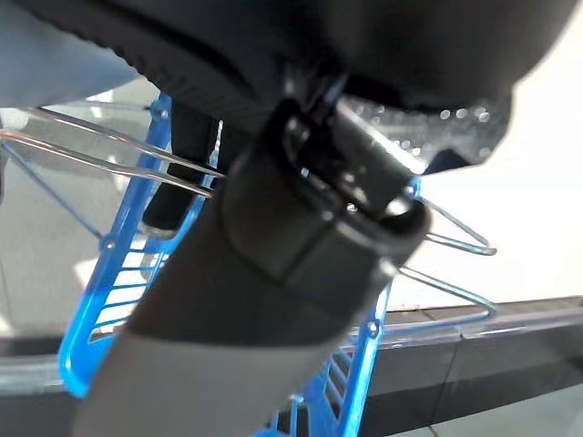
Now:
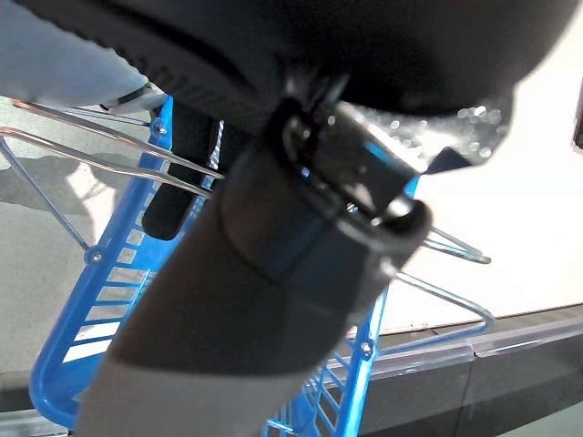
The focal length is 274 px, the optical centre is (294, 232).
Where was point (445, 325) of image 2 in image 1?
[437, 307]
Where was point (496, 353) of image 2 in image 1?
[482, 336]
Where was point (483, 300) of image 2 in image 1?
[477, 286]
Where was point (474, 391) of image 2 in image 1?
[458, 370]
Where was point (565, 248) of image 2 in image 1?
[566, 240]
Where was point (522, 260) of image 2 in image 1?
[520, 249]
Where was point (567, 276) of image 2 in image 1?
[566, 268]
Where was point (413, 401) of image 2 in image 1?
[397, 373]
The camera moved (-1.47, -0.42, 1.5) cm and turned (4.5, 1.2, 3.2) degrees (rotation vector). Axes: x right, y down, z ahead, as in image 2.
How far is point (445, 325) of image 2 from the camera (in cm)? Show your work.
In image 1: (437, 307)
Lens distortion: small
Corrected for the turn = (437, 307) rotated by (-4.5, -1.2, -3.2) degrees = (438, 322)
Disparity in x = 438 − 445 = -7 px, too small to triangulate
Depth ≈ 77.3 cm
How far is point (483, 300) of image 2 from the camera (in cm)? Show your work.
In image 1: (477, 286)
Lens distortion: small
Corrected for the turn = (477, 286) rotated by (-4.5, -1.2, -3.2) degrees = (475, 298)
Disparity in x = 475 − 483 = -8 px, too small to triangulate
Depth ≈ 81.0 cm
